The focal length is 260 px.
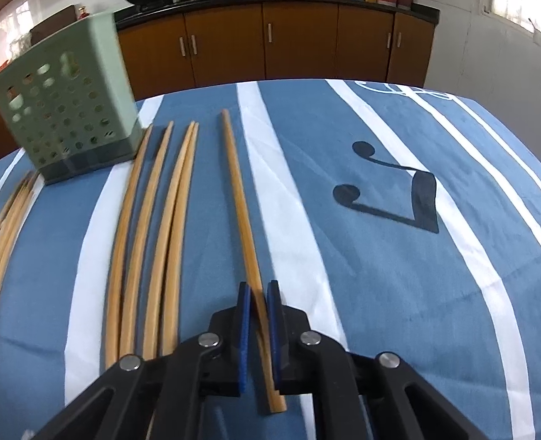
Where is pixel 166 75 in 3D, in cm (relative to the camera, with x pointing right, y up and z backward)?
(-52.5, 75.3, -109.0)

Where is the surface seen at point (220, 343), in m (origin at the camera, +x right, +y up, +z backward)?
(-0.016, -0.039, -0.074)

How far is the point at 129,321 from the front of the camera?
115 millimetres

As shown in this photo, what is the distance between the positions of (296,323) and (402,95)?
0.383m

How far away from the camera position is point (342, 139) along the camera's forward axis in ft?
0.750

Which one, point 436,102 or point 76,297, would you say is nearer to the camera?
point 76,297

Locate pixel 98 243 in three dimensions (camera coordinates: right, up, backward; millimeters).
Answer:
(-122, -16, -152)

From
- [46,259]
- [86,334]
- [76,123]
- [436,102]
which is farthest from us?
[436,102]

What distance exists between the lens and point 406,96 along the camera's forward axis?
324mm

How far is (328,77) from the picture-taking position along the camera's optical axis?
1.315m

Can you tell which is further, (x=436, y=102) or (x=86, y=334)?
(x=436, y=102)

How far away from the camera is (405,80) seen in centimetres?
139.5

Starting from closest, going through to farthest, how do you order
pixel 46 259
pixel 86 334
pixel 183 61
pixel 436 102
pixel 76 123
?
pixel 86 334 → pixel 46 259 → pixel 76 123 → pixel 436 102 → pixel 183 61

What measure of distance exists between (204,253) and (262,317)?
2.12 inches

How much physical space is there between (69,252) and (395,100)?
416 mm

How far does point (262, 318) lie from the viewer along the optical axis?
118 millimetres

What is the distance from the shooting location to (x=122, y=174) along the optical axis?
201mm

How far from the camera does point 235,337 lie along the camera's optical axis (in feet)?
0.255

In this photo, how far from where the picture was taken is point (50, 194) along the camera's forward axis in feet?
0.626

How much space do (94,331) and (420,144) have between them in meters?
0.324

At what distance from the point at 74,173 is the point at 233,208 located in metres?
0.184

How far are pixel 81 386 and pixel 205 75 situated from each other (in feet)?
4.542

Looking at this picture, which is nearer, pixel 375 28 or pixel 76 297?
pixel 76 297
